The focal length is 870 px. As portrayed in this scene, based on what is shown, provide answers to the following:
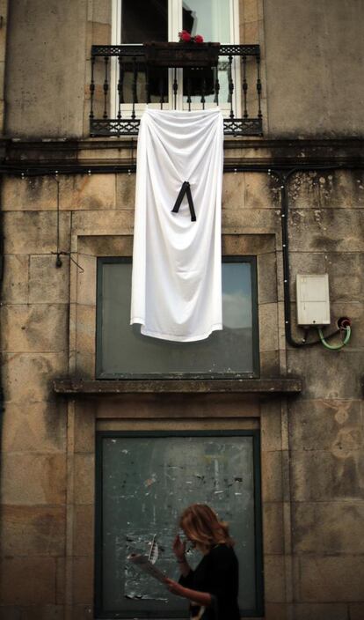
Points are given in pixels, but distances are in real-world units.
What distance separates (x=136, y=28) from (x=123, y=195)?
8.11 feet

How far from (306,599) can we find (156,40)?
23.8ft

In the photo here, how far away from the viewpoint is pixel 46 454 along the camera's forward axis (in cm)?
999

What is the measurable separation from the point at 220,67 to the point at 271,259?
2706 mm

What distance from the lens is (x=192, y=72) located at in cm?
1130

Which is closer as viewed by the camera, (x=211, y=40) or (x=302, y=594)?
(x=302, y=594)

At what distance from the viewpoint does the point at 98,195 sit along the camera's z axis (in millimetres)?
10648

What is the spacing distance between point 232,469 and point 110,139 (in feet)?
14.1

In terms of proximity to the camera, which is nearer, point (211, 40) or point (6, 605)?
point (6, 605)

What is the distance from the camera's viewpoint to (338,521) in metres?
9.86

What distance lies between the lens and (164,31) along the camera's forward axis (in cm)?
1157

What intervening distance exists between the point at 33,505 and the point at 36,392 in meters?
1.29

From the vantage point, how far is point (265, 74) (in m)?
11.0

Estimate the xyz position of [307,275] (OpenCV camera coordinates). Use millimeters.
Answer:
(1502, -416, 10391)

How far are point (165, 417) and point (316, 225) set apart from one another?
297 centimetres

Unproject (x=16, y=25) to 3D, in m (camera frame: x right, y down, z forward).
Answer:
(-2.12, -3.63, 11.10)

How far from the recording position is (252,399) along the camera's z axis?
10234 mm

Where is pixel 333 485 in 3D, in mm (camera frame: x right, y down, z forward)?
(1740, 2013, 9945)

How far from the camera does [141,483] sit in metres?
10.1

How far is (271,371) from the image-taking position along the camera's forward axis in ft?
33.7
